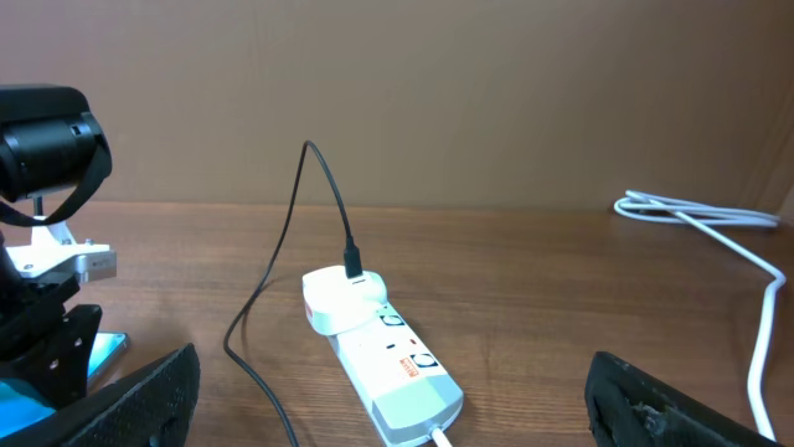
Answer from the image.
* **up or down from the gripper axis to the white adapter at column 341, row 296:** Down.
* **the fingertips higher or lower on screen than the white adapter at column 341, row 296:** Lower.
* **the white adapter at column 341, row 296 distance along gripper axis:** 20.8 cm.
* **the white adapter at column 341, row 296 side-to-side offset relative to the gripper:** Left 4.4 cm.
